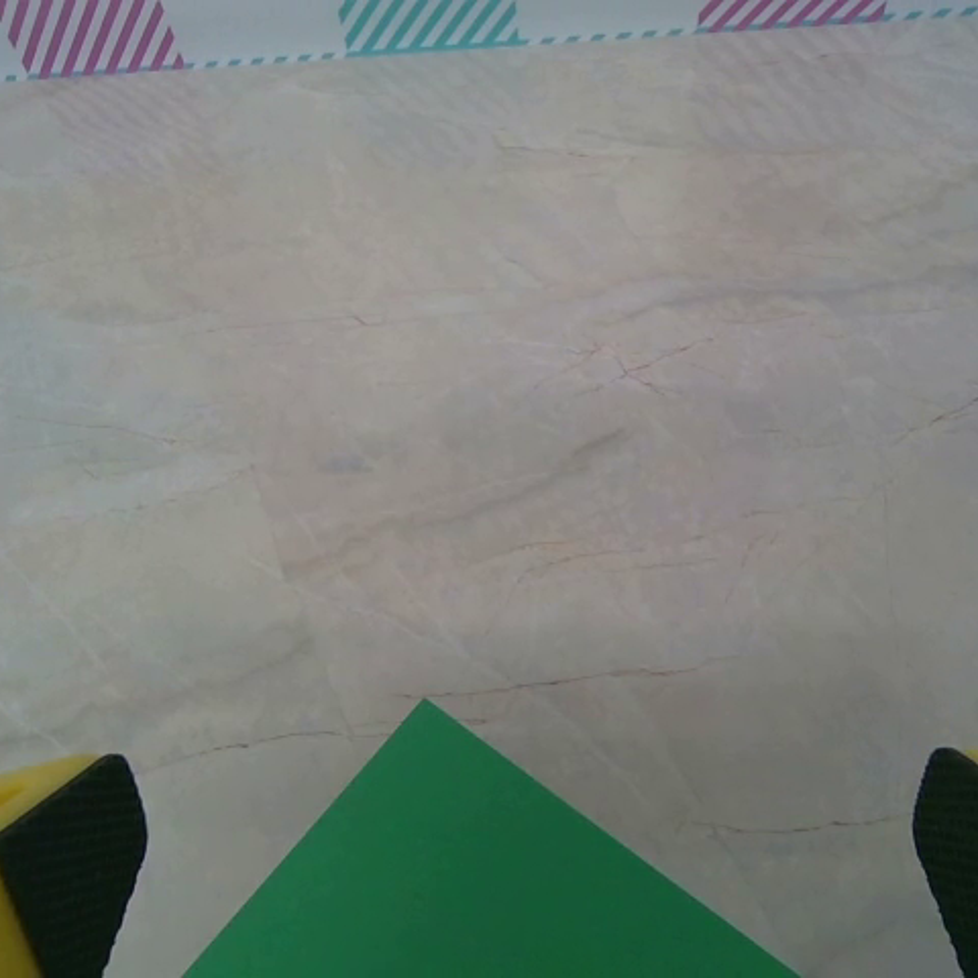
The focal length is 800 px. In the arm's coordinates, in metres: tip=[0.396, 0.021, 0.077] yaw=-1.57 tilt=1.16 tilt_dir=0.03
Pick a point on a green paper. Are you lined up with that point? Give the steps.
Green paper: at (447, 866)
Going straight down, the gripper lands at: (557, 924)
Gap right in the image ≈ -0.021 m
Gap up in the image ≈ 0.011 m
Image right, in the arm's axes = (cos(yaw), sin(yaw)) = (cos(-1.57), sin(-1.57)) = (0.001, -1.000)
Image up, in the arm's axes = (-sin(yaw), cos(yaw)) = (1.000, 0.001)
Move = gap right × image right + gap up × image up = -0.021 × (0.001, -1.000) + 0.011 × (1.000, 0.001) = (0.011, 0.021) m
New position = tip + move = (0.396, 0.021) + (0.011, 0.021) = (0.407, 0.042) m
Distance to move = √(0.011² + 0.021²) = 0.024 m
Lined up (within 0.02 m)? 0.024 ≥ 0.02, so no
